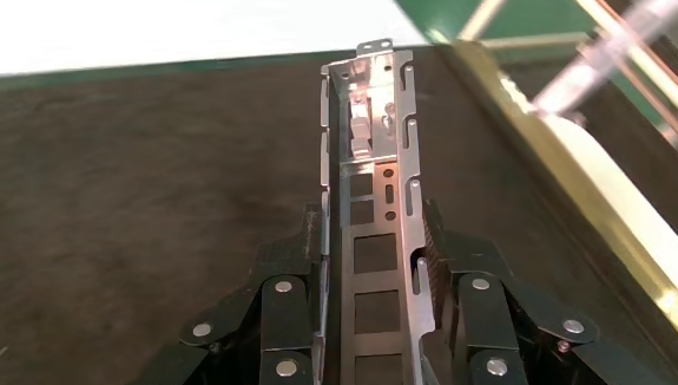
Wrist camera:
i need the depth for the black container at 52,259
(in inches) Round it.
~9in
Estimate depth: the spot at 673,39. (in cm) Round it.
~88cm
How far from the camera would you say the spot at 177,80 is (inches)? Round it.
~13in
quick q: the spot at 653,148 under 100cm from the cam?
Nope
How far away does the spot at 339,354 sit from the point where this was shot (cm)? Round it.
~14cm
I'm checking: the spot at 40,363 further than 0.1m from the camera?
Yep
